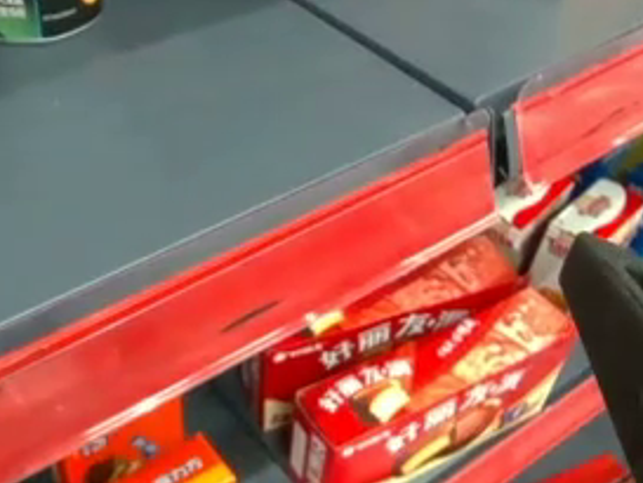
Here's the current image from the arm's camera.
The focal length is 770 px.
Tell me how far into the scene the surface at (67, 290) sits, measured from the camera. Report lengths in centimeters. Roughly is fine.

about 24 cm

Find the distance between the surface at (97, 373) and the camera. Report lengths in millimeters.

about 244 mm

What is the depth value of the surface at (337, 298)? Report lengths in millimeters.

about 303 mm

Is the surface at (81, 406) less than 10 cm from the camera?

no

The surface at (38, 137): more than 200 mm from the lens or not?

yes

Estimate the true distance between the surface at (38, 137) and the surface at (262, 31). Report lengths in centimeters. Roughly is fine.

about 12 cm

